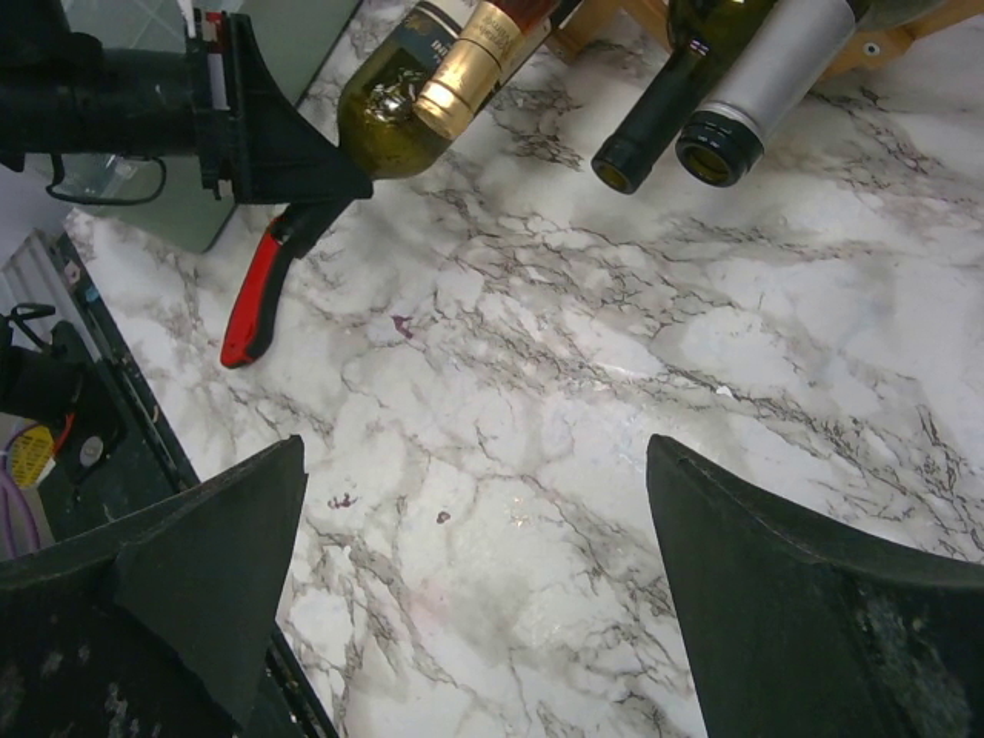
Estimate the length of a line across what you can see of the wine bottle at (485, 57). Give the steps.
Real size: about 2.6 cm
Opposite edges: (460, 38), (502, 70)
Apparent size = sqrt((502 - 460)^2 + (70 - 38)^2) = 53 px
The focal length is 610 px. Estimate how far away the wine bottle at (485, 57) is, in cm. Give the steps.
Distance = focal length * real size / apparent size = 610 * 2.6 / 53 = 29.9 cm
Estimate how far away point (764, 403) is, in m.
0.327
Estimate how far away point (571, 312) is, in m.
0.394
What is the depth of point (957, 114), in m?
0.331
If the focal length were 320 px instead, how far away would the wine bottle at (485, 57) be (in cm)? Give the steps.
Distance = focal length * real size / apparent size = 320 * 2.6 / 53 = 15.7 cm
